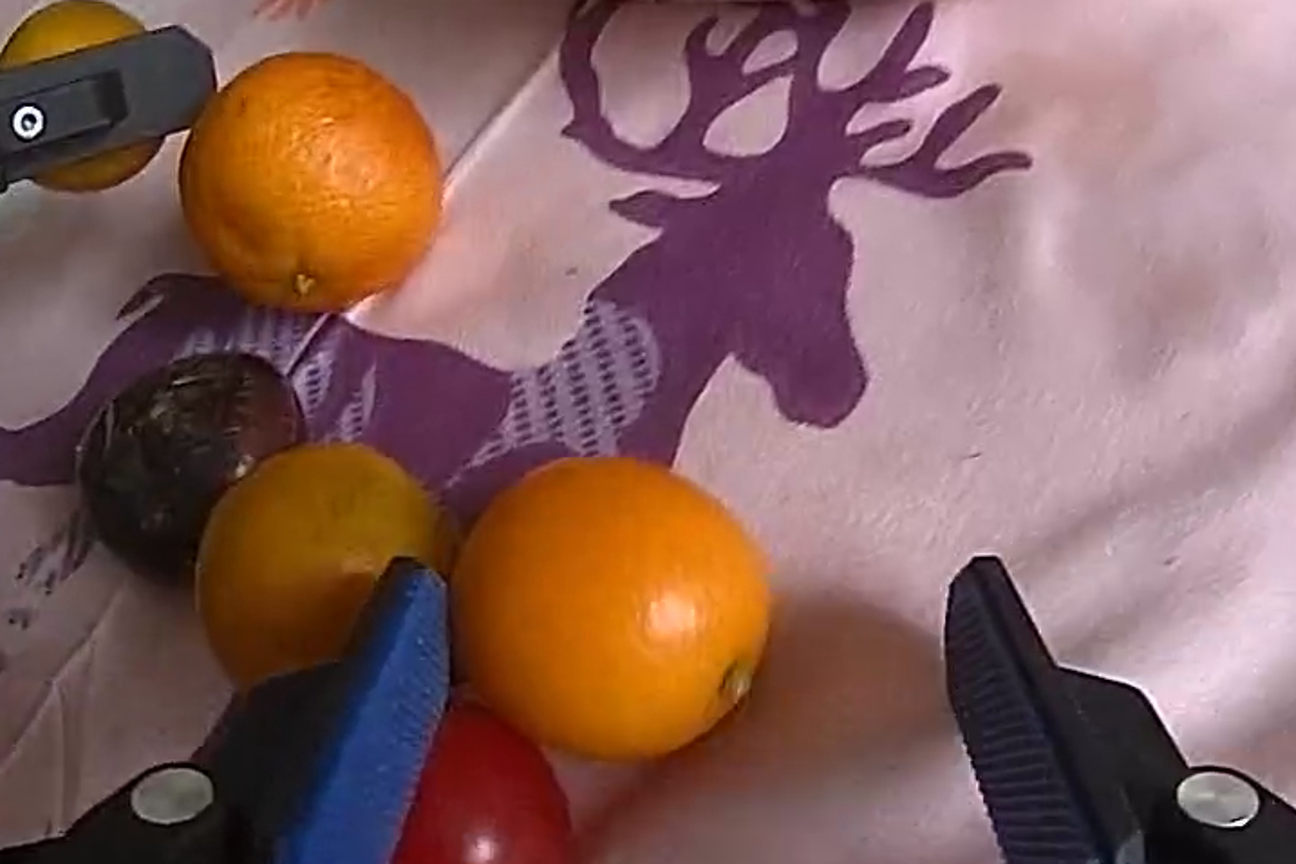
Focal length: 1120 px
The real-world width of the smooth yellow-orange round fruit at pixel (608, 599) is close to 3.6 centimeters.
